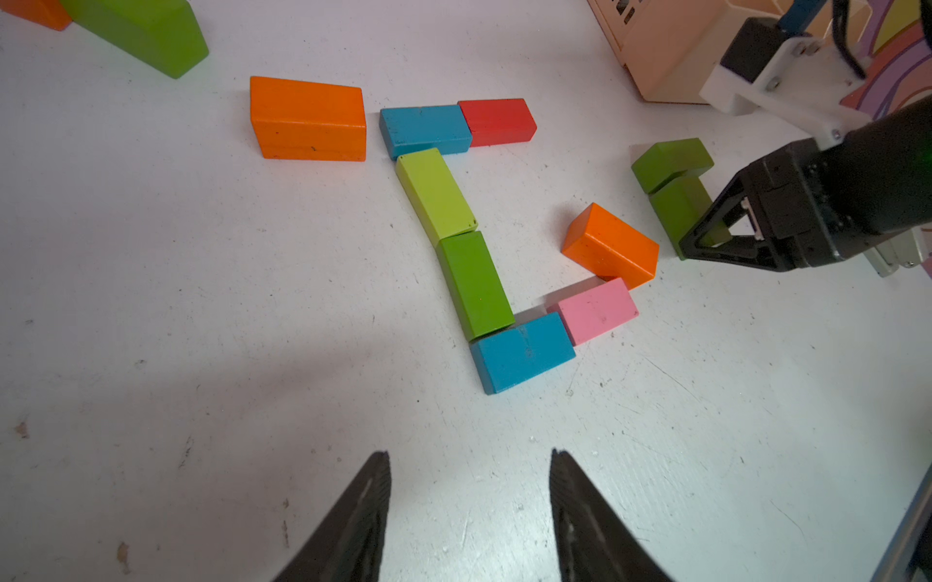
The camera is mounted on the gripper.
**You're trying to reach the pink block at (593, 312). Move left or right?
[A] left
[B] right**
B

**You're trying to reach the orange block at (308, 118). Move left or right?
[A] right
[B] left**
B

**You're trying to reach the bottom blue block at (516, 354). Move left or right?
[A] right
[B] left**
A

**You're trying to reach the top blue block at (415, 128). Move left or right?
[A] left
[B] right**
A

**Q: lateral offset of the dark green block at (483, 310) from the end effector's fingertips.**
right by 0.4 inches

**How should the TCP move vertically in its camera image, up or down, to point straight at the orange block at (308, 118)?
[A] up
[B] down**
A

